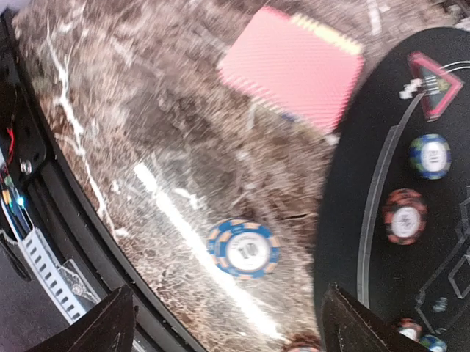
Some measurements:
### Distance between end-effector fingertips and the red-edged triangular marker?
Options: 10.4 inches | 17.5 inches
10.4 inches

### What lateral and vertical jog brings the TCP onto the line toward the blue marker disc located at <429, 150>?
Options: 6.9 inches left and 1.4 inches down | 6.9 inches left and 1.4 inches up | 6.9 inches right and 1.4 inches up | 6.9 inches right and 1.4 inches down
6.9 inches right and 1.4 inches up

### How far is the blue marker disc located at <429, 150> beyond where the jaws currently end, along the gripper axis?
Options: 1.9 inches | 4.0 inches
4.0 inches

